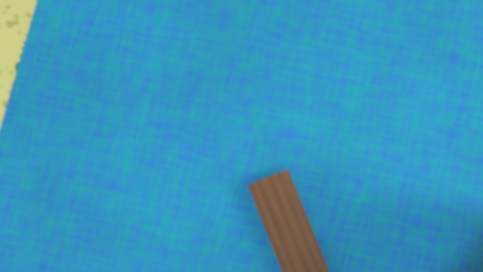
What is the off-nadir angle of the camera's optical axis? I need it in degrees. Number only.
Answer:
15
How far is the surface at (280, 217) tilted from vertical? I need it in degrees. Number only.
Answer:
90
